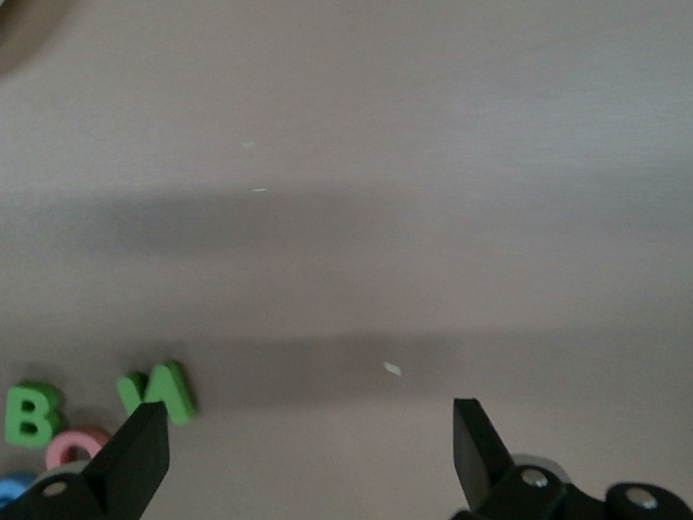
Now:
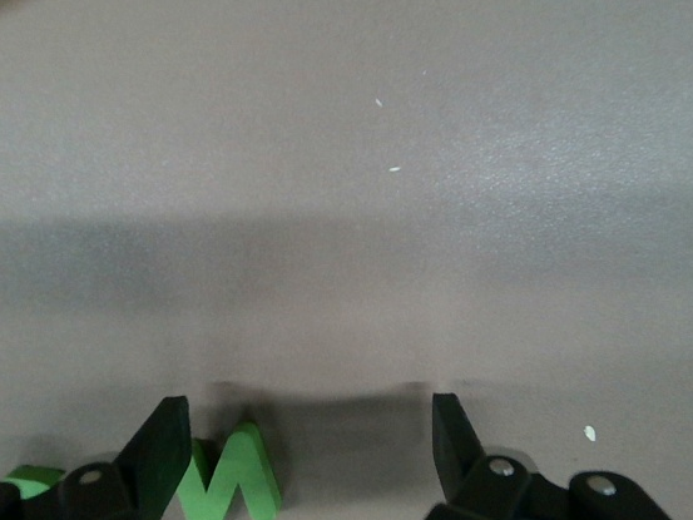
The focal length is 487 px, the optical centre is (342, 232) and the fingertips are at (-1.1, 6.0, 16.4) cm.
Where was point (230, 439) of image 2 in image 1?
[157, 371]
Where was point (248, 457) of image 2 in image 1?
[169, 383]
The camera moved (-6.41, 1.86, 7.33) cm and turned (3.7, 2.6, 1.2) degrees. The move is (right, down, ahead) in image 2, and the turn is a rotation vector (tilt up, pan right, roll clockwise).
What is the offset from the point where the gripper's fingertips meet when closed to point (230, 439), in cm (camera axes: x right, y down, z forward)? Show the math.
In image 1: (157, 371)
Lens distortion: small
Without the rotation = (157, 371) rotated by (-3.7, -2.6, -1.2) degrees = (130, 413)
Shift in x = 130 - 230 = -100 px
Pixels from centre = 130 - 342 = -212 px
Depth = (focal length · move right - pixels from centre · move ahead) / shift = (487 · (-6.41) - (-212) · 7.33) / (-100) = (-3121.67 - (-1553.96)) / (-100) = -1567.71 / (-100) = 15.7 cm
Right of the camera = (x - centre x) · depth / focal length = (230 - 342) · 15.7 / 487 = -3.6 cm
Down from the camera = (y - centre y) · depth / focal length = (439 - 232) · 15.7 / 487 = 6.7 cm
From the fingertips = (right, down, depth) - fingertips = (-3.6, 6.7, 15.7) - (-1.1, 6.0, 16.4) = (-2.5, 0.7, -0.7) cm
Would closing now pinch that exact spot? maybe
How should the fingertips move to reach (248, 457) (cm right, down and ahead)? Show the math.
In image 1: (169, 383)
Lens distortion: small
Without the rotation = (169, 383) rotated by (-3.7, -2.6, -1.2) degrees = (143, 425)
Shift in x = 143 - 248 = -105 px
Pixels from centre = 143 - 342 = -199 px
Depth = (focal length · move right - pixels from centre · move ahead) / shift = (487 · (-6.41) - (-199) · 7.33) / (-105) = (-3121.67 - (-1458.67)) / (-105) = -1663 / (-105) = 15.8 cm
Right of the camera = (x - centre x) · depth / focal length = (248 - 342) · 15.8 / 487 = -3.0 cm
Down from the camera = (y - centre y) · depth / focal length = (457 - 232) · 15.8 / 487 = 7.3 cm
From the fingertips = (right, down, depth) - fingertips = (-3.0, 7.3, 15.8) - (-1.1, 6.0, 16.4) = (-1.9, 1.3, -0.6) cm
Would closing now pinch that exact spot? maybe
